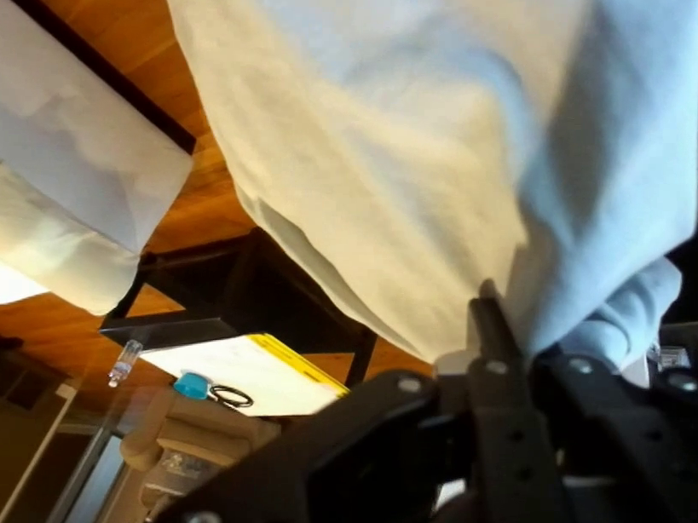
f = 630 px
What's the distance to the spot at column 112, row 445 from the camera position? 6.50 m
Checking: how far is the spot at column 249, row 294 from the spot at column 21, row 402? 4.11 m
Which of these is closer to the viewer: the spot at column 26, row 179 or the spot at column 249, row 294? the spot at column 26, row 179
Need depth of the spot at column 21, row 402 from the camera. 5.60 m
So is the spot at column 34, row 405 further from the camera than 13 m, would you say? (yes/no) no
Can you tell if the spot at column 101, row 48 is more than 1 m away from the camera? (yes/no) yes
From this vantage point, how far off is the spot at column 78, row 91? 1.83 m
